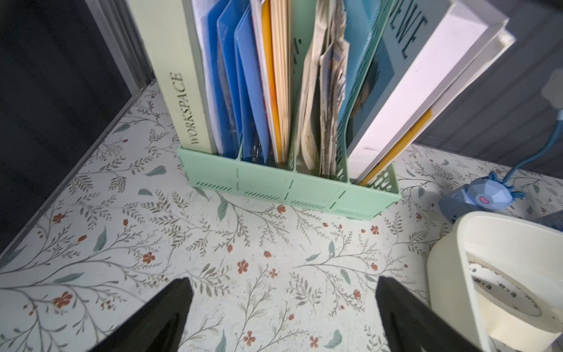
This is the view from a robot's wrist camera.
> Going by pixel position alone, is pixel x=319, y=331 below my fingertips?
Yes
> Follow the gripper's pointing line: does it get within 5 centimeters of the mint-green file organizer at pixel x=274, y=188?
No
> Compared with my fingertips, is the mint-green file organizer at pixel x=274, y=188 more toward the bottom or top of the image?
Top
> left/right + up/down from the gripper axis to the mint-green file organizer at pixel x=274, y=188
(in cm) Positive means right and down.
[-1, 7]
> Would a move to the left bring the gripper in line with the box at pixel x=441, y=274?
No
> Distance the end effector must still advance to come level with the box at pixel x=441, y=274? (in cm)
13
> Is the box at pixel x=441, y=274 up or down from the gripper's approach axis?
down
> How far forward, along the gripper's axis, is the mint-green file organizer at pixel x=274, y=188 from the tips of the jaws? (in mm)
202
